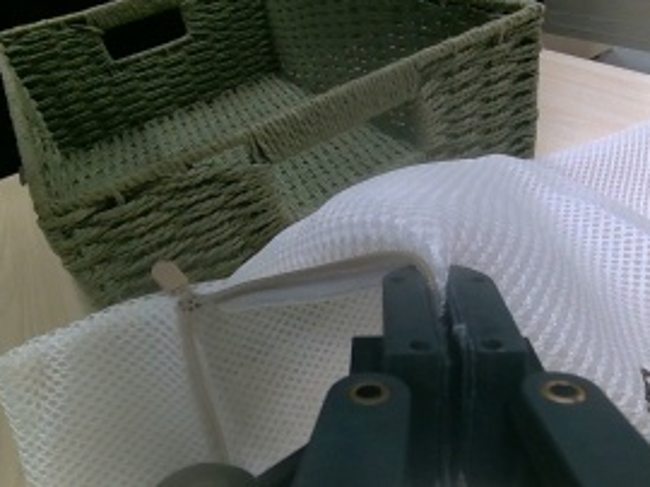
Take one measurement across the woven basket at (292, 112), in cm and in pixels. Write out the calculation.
Actual span ~ 26.0 cm
Edges: (22, 175), (537, 43)
Span in pixels = sqrt((537 - 22)**2 + (175 - 43)**2) = 532 px
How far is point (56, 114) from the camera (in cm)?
48.9
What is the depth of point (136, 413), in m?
0.155
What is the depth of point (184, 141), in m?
0.493
